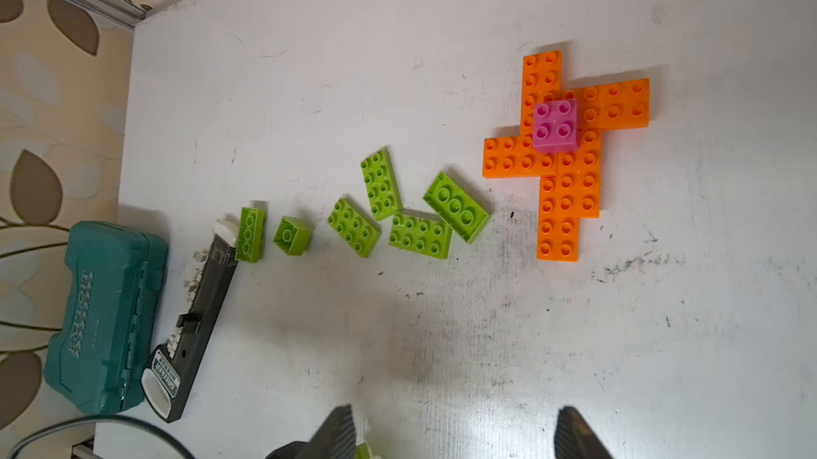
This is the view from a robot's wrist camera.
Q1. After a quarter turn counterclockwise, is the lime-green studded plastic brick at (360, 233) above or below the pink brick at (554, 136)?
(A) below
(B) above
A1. A

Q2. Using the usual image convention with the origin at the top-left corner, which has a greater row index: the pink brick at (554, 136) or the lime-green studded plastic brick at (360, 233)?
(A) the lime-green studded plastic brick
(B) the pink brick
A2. A

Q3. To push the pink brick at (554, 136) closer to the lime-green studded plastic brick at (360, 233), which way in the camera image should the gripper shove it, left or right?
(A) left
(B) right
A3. A

